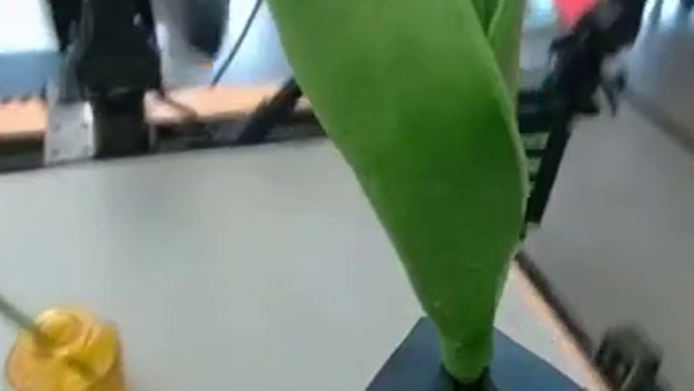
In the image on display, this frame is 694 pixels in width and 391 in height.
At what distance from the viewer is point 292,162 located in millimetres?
778

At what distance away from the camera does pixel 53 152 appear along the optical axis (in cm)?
75.4

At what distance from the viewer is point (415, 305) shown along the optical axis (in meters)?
0.599

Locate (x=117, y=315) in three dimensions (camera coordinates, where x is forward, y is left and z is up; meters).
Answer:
(0.570, 0.196, -0.104)

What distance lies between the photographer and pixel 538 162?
92.8 centimetres

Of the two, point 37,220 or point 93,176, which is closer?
point 37,220

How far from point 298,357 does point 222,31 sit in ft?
1.249

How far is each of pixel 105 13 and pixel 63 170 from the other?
0.182m

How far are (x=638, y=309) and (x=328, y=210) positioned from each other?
1.424 meters

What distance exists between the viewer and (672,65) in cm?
319.4

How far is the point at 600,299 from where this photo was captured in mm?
1823

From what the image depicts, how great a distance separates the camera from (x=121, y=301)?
0.583m

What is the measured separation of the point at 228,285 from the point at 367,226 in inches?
6.35

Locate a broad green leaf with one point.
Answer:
[421, 99]

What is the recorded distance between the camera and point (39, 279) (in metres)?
0.600

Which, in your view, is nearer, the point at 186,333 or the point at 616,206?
the point at 186,333

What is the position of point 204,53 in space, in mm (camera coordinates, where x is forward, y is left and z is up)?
(201, 42, 42)

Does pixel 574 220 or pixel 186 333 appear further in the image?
pixel 574 220
